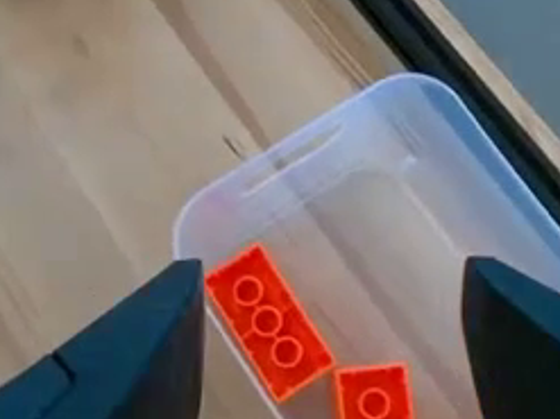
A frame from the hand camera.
Q1. How far away does the orange block seen at (x=270, y=327) sit from the point where this was shot? No need to be exact. Don't use digits.
A1. Thirty-four centimetres.

Q2. 2 centimetres wide hole, the orange block seen at (x=270, y=327) pass or not
A2. No.

Q3. Give me the longest visible dimension of the orange block seen at (x=270, y=327). No need to be exact. Don't use digits.
A3. Seven centimetres.

